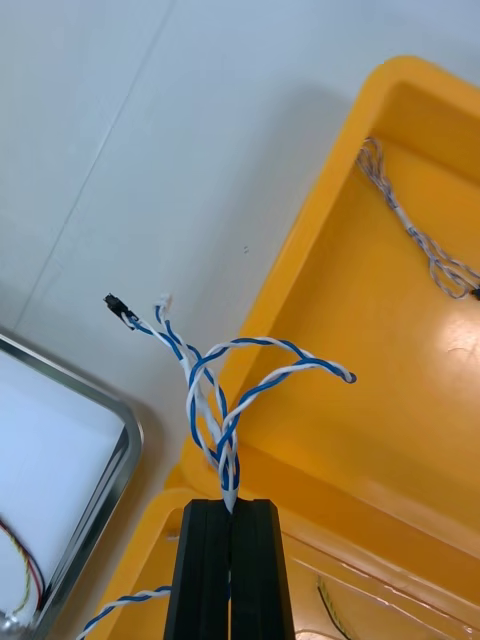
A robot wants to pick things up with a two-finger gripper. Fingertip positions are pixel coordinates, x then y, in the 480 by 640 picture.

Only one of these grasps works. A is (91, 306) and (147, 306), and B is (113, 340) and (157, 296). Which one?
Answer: B

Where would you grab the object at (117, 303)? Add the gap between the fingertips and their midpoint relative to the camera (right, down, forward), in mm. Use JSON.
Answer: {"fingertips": [[116, 330], [141, 298]], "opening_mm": 33, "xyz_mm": [-83, -4, 319]}

